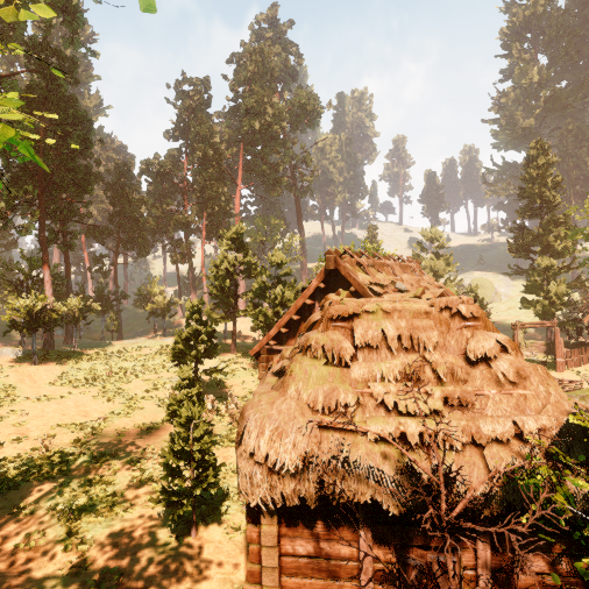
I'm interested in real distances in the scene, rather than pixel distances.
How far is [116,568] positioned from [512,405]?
10092mm

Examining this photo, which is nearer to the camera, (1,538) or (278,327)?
(1,538)

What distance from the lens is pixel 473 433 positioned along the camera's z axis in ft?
22.7

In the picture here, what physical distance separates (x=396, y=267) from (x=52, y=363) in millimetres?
25832

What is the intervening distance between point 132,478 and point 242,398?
386 inches

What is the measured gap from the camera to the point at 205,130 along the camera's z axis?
160 feet

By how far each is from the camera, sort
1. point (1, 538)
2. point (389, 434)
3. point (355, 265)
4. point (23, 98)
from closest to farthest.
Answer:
point (389, 434), point (1, 538), point (355, 265), point (23, 98)

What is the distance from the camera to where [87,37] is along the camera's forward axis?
66434 millimetres

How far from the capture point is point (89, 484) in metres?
13.2

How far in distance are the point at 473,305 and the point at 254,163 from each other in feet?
180

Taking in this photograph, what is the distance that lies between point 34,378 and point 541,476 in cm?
2922

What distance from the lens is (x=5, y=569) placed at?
9463 millimetres

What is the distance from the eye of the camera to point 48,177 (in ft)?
114

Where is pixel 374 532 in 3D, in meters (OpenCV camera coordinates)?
(1.40, 4.27, 7.27)

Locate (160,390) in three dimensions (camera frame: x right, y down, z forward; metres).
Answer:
(-8.78, 6.13, 23.98)

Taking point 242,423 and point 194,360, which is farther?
point 194,360

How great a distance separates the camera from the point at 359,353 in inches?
317

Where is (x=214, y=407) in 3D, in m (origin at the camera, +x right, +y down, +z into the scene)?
(-4.21, 5.78, 19.47)

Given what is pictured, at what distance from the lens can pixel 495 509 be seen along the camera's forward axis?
6573 mm

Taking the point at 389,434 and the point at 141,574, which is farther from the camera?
the point at 141,574

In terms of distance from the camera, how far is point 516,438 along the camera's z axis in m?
6.96

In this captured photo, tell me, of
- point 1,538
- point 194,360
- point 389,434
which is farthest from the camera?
point 194,360

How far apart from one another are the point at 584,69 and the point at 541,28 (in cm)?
1266
